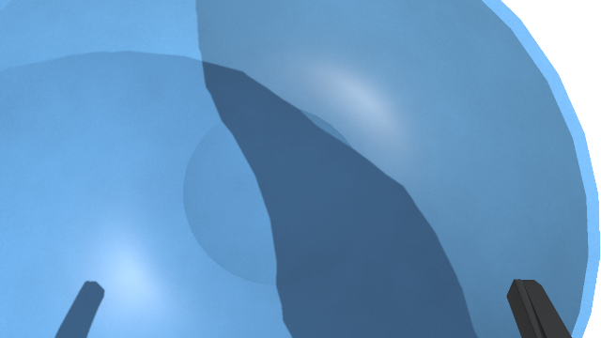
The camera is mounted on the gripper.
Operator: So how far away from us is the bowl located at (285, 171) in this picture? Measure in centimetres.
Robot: Around 20.6 centimetres.
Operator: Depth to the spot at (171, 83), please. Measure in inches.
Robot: I'd say 7.5 inches.
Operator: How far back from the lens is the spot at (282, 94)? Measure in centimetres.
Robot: Its depth is about 19.9 centimetres.
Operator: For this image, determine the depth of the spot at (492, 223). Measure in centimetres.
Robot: Around 17.2 centimetres.
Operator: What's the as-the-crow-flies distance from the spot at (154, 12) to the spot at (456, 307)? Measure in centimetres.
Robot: Straight line: 14.4 centimetres.
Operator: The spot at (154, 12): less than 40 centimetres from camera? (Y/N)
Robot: Y
